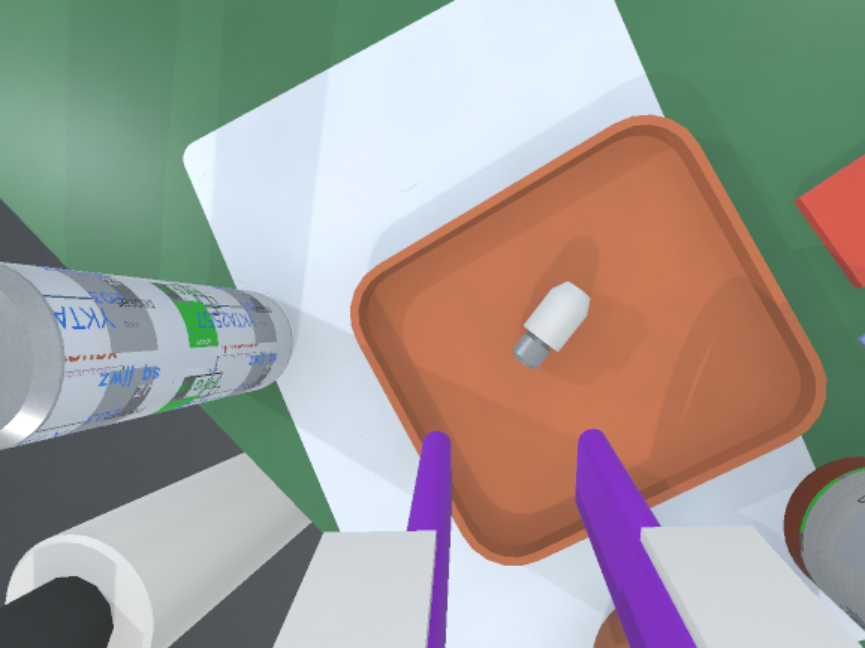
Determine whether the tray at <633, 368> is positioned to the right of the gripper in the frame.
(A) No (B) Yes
(B)
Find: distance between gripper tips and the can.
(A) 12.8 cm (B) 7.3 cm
(A)
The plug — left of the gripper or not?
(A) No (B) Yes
(A)
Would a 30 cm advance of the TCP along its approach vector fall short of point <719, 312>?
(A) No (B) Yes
(A)
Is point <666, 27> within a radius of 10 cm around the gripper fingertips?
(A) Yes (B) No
(B)
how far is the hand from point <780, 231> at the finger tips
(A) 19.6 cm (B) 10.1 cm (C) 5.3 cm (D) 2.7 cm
(A)
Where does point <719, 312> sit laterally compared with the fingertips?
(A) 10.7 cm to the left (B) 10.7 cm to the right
(B)
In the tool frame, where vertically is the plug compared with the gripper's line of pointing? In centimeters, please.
0.7 cm up
